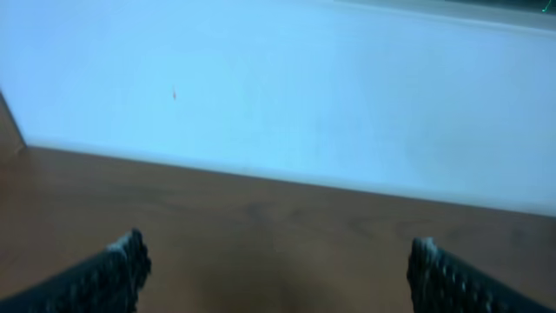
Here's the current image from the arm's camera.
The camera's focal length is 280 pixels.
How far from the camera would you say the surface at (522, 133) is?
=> 0.528 meters.
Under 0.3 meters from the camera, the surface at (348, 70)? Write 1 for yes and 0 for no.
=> 0
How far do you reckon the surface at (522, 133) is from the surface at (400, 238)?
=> 0.304 meters.
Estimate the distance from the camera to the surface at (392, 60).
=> 0.472 meters.
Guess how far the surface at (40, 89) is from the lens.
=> 0.548 meters.
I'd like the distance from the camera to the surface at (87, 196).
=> 0.524 meters.
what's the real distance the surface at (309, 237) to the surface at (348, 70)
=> 0.302 meters.
